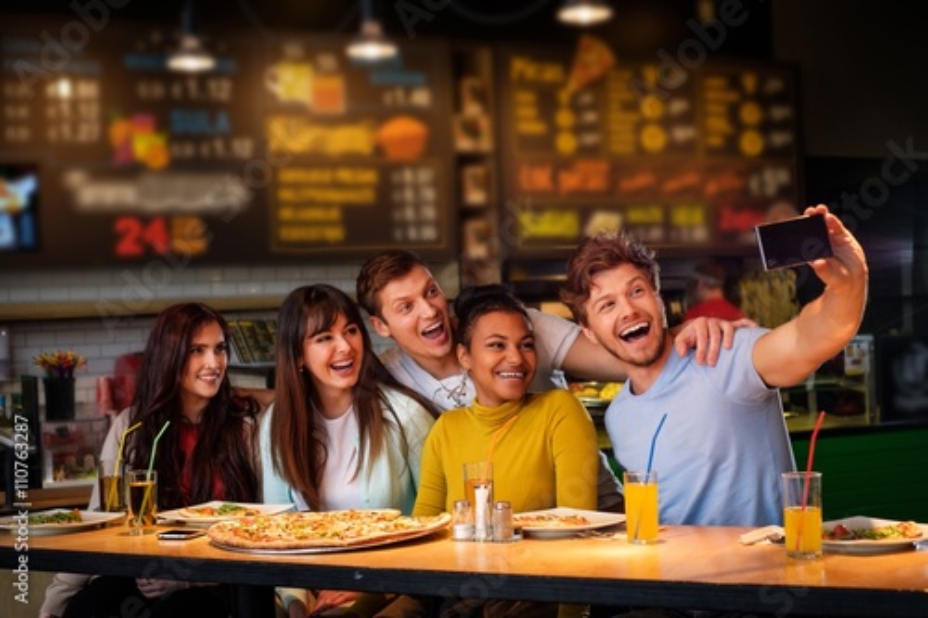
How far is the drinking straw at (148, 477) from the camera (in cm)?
296.9
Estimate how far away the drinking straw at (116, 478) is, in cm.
318.4
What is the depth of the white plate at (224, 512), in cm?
305.8
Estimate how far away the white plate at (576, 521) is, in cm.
262.1
